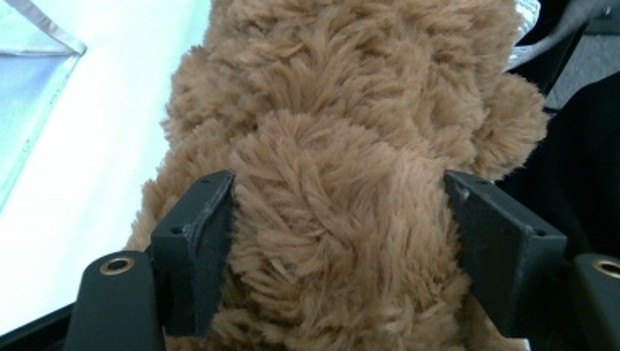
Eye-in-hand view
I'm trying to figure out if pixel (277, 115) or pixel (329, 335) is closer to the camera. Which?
Of pixel (277, 115) and pixel (329, 335), the lower depth value goes to pixel (329, 335).
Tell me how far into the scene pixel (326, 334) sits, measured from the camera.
From the lens, pixel (326, 334) is about 84 mm away.
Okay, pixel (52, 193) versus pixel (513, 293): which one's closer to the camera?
Looking at pixel (52, 193) and pixel (513, 293), what sits nearer the lens is pixel (513, 293).
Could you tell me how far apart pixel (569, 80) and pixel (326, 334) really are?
The distance of pixel (569, 80) from pixel (326, 334) is about 1256 mm.
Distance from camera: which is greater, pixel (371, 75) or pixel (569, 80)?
Depth comparison of pixel (371, 75) and pixel (569, 80): the farther is pixel (569, 80).
